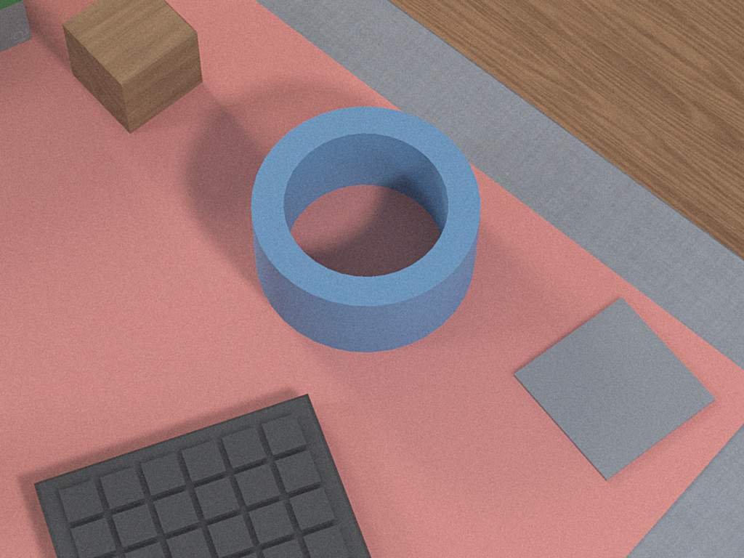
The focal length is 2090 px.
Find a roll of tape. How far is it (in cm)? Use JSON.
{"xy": [365, 160], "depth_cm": 100.0}
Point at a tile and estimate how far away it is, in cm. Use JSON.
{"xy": [614, 388], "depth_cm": 96.9}
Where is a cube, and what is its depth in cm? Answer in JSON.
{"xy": [134, 57], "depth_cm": 99.9}
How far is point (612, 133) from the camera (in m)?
2.020
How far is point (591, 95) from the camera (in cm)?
204.0
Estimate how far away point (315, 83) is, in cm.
104.8
